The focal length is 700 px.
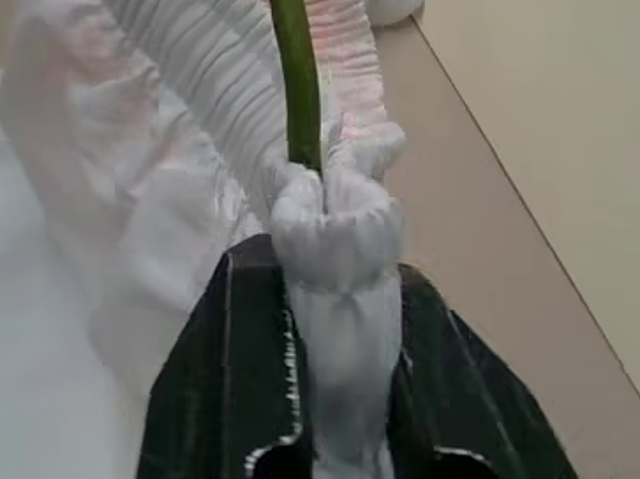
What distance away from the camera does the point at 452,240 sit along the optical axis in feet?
0.950

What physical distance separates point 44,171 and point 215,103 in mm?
89

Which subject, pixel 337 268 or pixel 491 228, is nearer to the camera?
pixel 337 268

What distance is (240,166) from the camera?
9.6 centimetres

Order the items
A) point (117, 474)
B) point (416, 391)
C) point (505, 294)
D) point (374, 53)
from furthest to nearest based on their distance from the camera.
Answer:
point (505, 294), point (117, 474), point (374, 53), point (416, 391)

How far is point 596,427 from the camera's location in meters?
0.270

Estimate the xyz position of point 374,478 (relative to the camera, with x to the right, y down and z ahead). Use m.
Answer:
(0.005, 0.022, 0.066)

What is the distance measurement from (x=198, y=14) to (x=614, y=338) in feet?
0.814

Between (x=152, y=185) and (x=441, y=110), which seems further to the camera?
(x=441, y=110)

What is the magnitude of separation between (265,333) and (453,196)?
245 mm

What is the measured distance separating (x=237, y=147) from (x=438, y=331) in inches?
1.65

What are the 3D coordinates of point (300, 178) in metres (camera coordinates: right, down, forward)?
(-0.002, -0.007, 0.078)

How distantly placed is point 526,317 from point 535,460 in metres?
0.229

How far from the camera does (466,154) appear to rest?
316 mm

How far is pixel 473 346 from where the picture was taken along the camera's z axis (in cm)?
6.8

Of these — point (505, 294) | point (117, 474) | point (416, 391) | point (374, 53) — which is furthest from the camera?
point (505, 294)

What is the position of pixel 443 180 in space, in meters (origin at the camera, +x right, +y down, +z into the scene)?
(0.052, -0.026, 0.304)

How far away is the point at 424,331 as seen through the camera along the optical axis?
0.223 ft

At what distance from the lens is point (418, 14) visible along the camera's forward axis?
35.0 centimetres

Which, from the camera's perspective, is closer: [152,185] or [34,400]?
[152,185]

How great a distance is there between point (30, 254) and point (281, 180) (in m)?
0.170

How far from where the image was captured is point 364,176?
77mm

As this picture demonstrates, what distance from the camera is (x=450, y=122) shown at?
0.322 m
